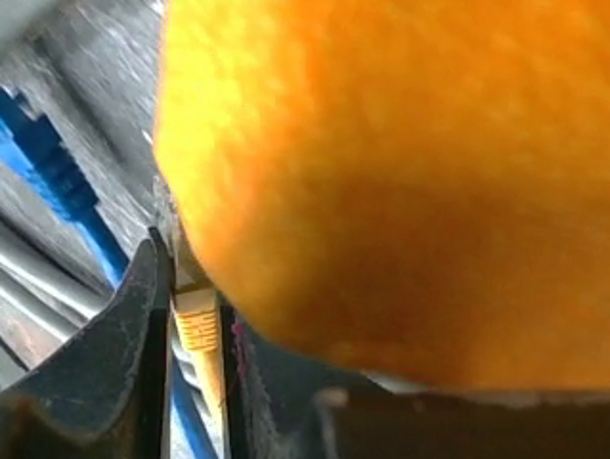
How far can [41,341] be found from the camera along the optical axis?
0.287 meters

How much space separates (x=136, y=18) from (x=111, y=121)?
3.1 centimetres

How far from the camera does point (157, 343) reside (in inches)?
3.84

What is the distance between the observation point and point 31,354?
1.021 feet

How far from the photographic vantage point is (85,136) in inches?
6.01

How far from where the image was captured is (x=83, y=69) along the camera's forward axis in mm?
135

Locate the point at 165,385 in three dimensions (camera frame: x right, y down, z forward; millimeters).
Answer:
(-15, 17, 81)

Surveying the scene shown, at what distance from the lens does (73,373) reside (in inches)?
3.25

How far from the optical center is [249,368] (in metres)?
0.088

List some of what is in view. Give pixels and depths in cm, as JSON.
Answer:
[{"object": "yellow plug", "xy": [197, 329], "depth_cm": 12.7}]

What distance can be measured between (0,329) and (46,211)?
0.148 meters

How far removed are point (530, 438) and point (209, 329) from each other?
95mm

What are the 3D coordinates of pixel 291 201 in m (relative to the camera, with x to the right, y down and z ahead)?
(-0.002, -0.003, 0.088)

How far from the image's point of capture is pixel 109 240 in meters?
0.154
